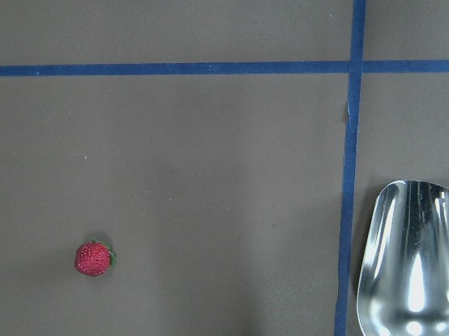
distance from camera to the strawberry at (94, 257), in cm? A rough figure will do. 34
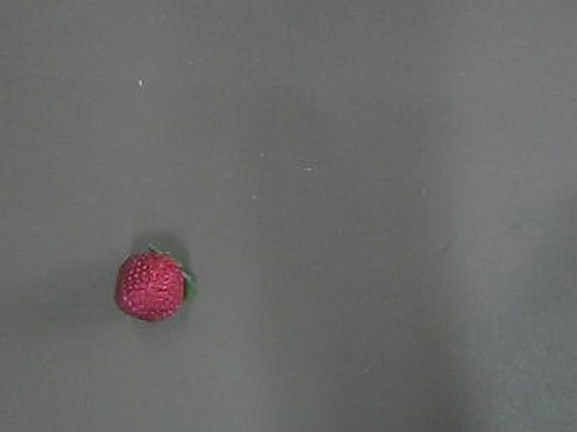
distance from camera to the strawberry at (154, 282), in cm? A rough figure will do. 35
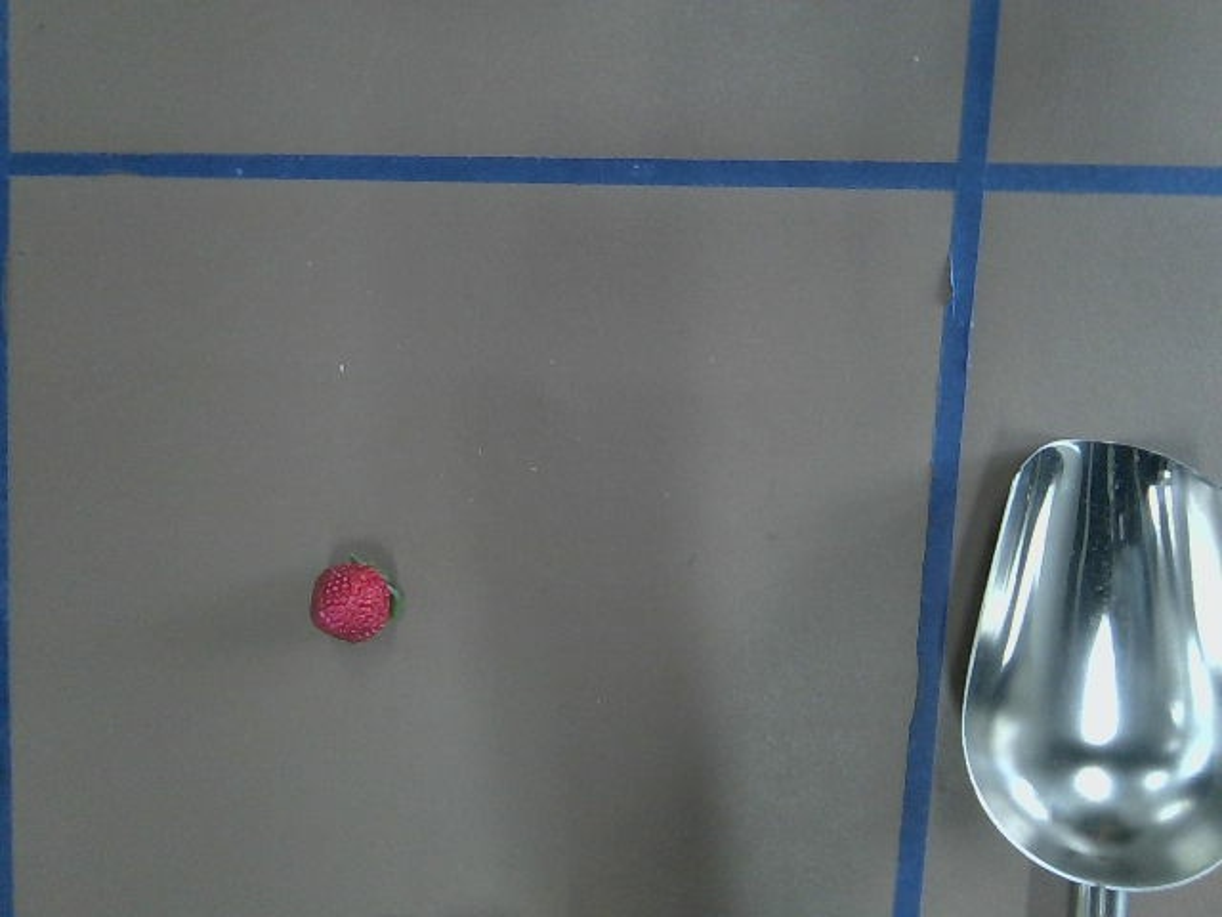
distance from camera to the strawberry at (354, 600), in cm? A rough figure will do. 35
